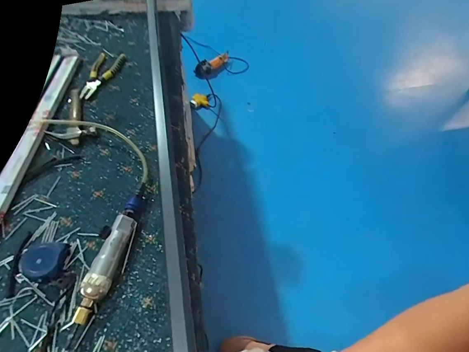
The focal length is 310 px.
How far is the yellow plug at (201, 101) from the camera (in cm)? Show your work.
Edge pixels: (189, 102), (209, 102)
Physical size across the line of sight ≈ 11.4 cm
Apparent size = 209 - 189 = 20 px
Distance = focal length × physical size / apparent size = 310 × 11.4 / 20 = 176.7 cm
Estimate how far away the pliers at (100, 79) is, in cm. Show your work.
Edge pixels: (121, 53), (88, 100)
Physical size across the line of sight ≈ 15.6 cm
Apparent size = √((121 - 88)² + (100 - 53)²) = 57 px
Distance = focal length × physical size / apparent size = 310 × 15.6 / 57 = 84.8 cm
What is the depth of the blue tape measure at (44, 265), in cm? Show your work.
Edge pixels: (18, 262), (65, 262)
Physical size across the line of sight ≈ 7.9 cm
Apparent size = 65 - 18 = 47 px
Distance = focal length × physical size / apparent size = 310 × 7.9 / 47 = 52.1 cm
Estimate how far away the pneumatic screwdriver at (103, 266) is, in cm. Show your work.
Edge pixels: (142, 183), (79, 344)
Physical size across the line of sight ≈ 29.6 cm
Apparent size = √((142 - 79)² + (344 - 183)²) = 173 px
Distance = focal length × physical size / apparent size = 310 × 29.6 / 173 = 53.0 cm
